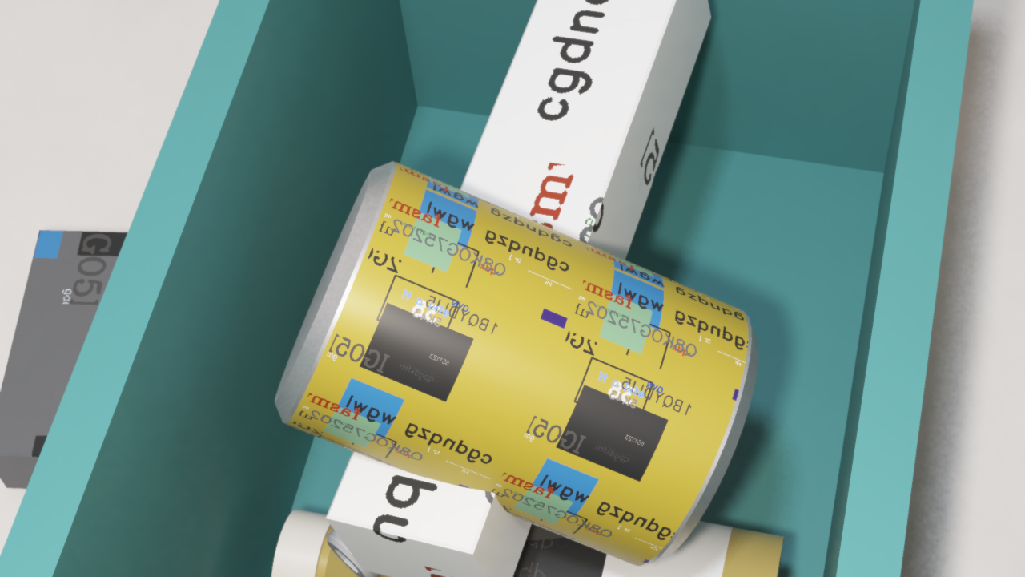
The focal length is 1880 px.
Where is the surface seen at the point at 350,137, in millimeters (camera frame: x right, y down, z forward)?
(-53, -49, 616)

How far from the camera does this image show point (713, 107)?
0.662m

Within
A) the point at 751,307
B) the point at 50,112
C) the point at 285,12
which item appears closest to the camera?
the point at 285,12

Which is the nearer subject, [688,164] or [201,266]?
[201,266]

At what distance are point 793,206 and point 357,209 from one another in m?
0.234

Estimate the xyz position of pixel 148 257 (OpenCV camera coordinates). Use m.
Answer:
(-0.091, -0.008, 0.471)

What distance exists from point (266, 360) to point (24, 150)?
195mm

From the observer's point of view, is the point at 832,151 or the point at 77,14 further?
the point at 77,14

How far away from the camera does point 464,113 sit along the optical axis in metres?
0.698

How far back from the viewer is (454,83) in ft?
2.246

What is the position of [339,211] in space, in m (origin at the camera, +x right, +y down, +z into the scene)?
(-0.057, -0.025, 0.618)

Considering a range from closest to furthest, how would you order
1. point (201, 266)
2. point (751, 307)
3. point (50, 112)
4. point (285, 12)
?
1. point (201, 266)
2. point (285, 12)
3. point (751, 307)
4. point (50, 112)

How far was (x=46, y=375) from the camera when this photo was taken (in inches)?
24.52

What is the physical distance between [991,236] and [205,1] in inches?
12.37

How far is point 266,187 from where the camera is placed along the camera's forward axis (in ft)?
1.760

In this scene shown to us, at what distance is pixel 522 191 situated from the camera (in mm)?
527

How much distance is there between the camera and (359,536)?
0.492m

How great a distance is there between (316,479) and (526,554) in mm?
114

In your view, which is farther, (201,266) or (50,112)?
(50,112)

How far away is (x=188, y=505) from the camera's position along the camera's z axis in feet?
1.683

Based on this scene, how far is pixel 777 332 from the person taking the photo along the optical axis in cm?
64.0

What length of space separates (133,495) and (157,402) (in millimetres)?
24

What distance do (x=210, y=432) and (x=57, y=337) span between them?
13.1cm
